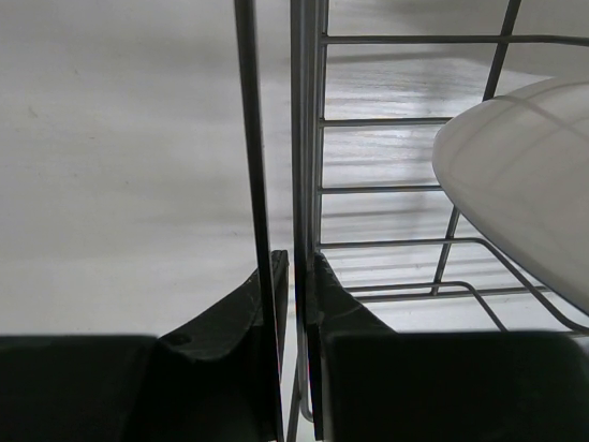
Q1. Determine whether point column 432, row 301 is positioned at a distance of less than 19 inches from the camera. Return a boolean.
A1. true

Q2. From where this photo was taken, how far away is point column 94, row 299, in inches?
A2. 9.5 inches

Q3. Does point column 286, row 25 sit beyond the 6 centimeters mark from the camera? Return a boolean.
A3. true

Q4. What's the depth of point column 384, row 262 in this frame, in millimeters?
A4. 233 millimeters

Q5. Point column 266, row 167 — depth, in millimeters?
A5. 190 millimeters

